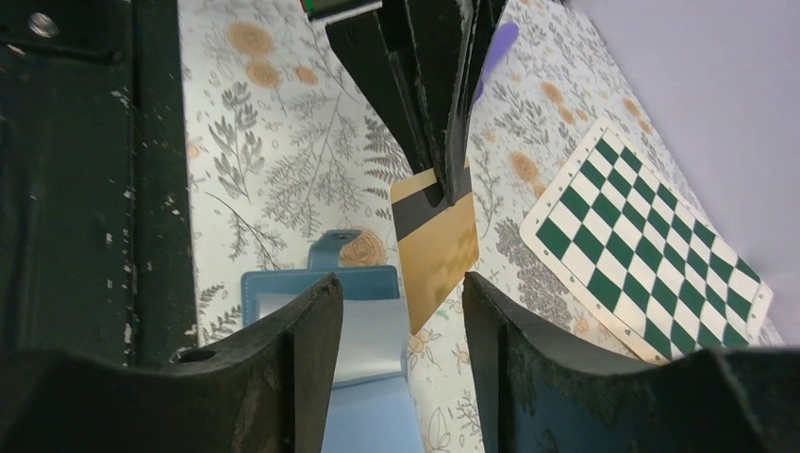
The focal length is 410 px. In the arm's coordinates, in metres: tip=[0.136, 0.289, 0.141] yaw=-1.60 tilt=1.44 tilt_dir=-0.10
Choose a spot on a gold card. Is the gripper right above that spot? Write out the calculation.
Gold card: at (434, 226)
Going straight down, the gripper lands at: (401, 281)
Offset right in the picture ≈ 0.010 m
Offset up in the picture ≈ 0.021 m
Picture right, in the arm's axes = (cos(yaw), sin(yaw)) = (cos(-1.60), sin(-1.60)) = (-0.029, -1.000)
Picture up, in the arm's axes = (-sin(yaw), cos(yaw)) = (1.000, -0.029)
Move = offset right × picture right + offset up × picture up = 0.010 × (-0.029, -1.000) + 0.021 × (1.000, -0.029) = (0.021, -0.011) m
New position = tip + move = (0.136, 0.289) + (0.021, -0.011) = (0.157, 0.278) m
Distance to move = √(0.021² + (-0.011)²) = 0.024 m
Lined up (within 0.02 m)? 0.024 ≥ 0.02, so no
